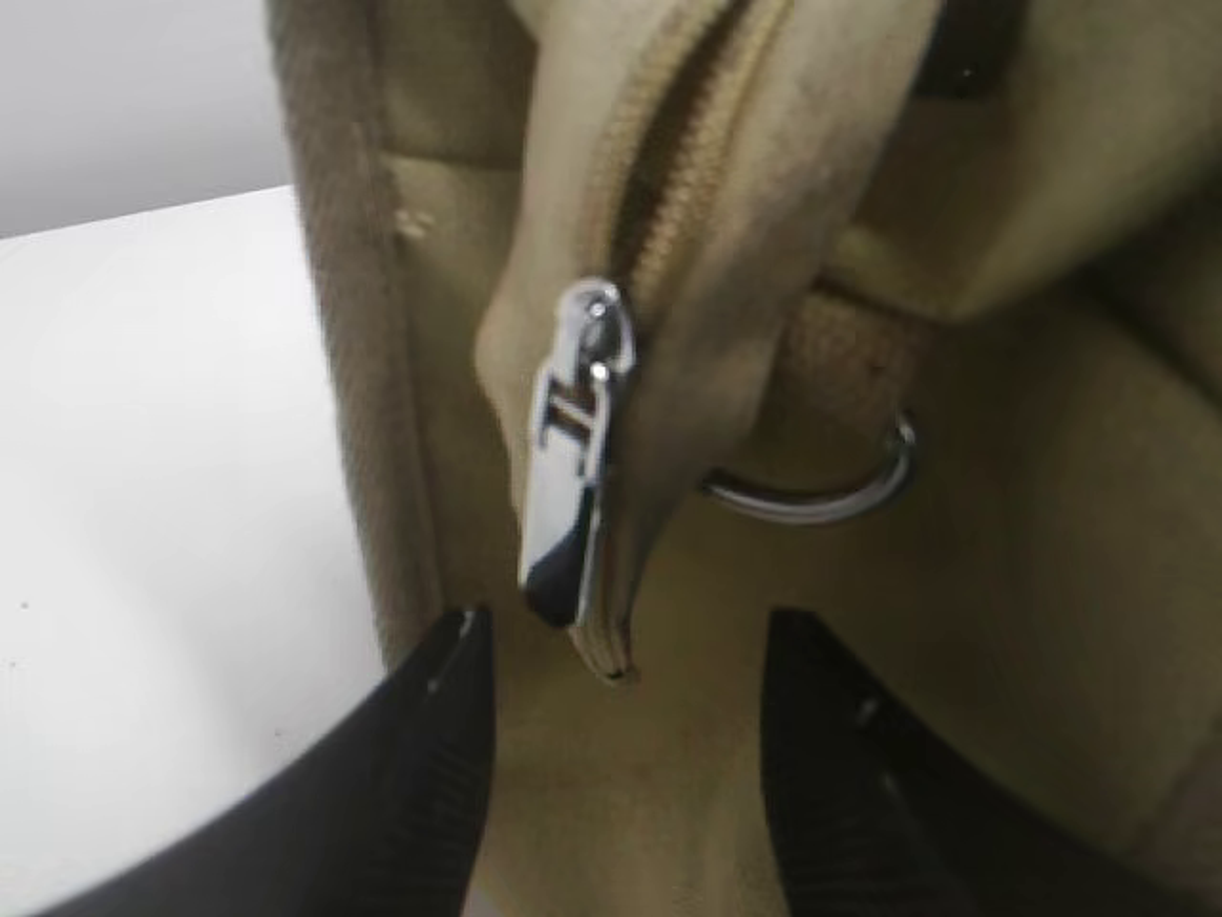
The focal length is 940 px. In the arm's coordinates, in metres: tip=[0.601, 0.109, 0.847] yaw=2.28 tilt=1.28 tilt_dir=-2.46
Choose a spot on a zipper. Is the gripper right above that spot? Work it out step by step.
Zipper: at (663, 144)
Where the gripper would land: (628, 675)
Error right in the picture ~ -0.003 m
Error up in the picture ~ -0.004 m
Picture right, in the arm's axes = (cos(yaw), sin(yaw)) = (cos(2.28), sin(2.28)) = (-0.651, 0.759)
Picture up, in the arm's axes = (-sin(yaw), cos(yaw)) = (-0.759, -0.651)
Move = error right * picture right + error up * picture up = -0.003 * (-0.651, 0.759) + (-0.004) * (-0.759, -0.651) = (0.005, 0.000) m
New position = tip + move = (0.601, 0.109) + (0.005, 0.000) = (0.606, 0.109) m
Length of the move = sqrt(0.005**2 + 0.000**2) = 0.005 m
Lined up (within 0.02 m)? 0.005 < 0.02, so yes
